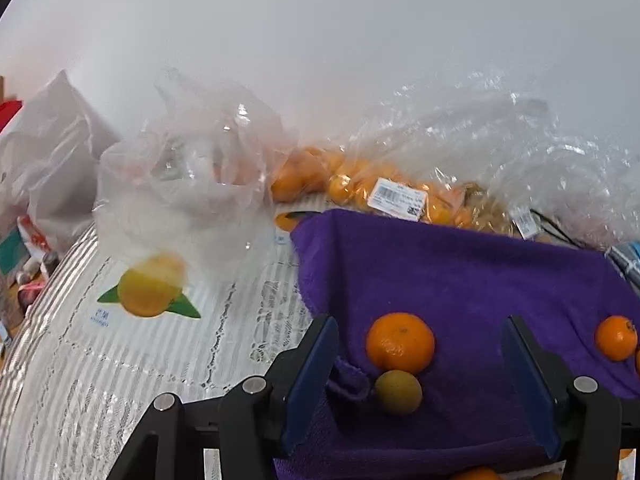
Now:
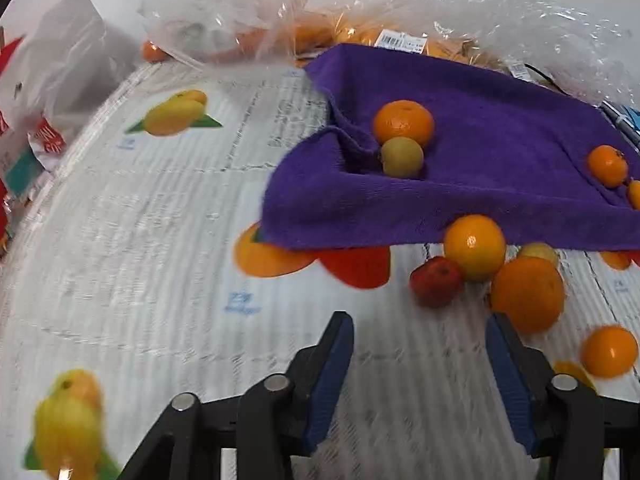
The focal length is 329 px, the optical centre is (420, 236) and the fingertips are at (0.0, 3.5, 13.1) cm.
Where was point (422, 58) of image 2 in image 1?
[421, 227]
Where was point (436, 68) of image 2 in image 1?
[436, 237]
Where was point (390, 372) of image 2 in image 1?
out of view
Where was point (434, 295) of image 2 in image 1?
out of view
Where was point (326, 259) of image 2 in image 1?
out of view
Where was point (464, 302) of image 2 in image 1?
out of view
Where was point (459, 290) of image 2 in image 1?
out of view
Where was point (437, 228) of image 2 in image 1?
out of view
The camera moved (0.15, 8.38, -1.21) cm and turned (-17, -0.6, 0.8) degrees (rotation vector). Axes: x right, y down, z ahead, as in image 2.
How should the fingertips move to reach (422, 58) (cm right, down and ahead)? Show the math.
Same point in image 1: (421, 227)
Lens distortion: too large to triangulate
Depth ~ 29.4 cm
Right of the camera ~ 0.3 cm
Down from the camera ~ -17.8 cm
Offset = (right, down, depth) - fingertips = (0.3, -17.8, 29.4) - (0.0, 3.5, 13.1) = (0.3, -21.3, 16.3) cm
Between the fingers? no
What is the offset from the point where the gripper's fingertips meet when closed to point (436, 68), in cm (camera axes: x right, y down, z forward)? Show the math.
Same point in image 1: (436, 237)
Lens distortion: too large to triangulate
Depth ~ 30.2 cm
Right of the camera ~ 1.7 cm
Down from the camera ~ -17.1 cm
Offset = (right, down, depth) - fingertips = (1.7, -17.1, 30.2) - (0.0, 3.5, 13.1) = (1.7, -20.6, 17.1) cm
Between the fingers? no
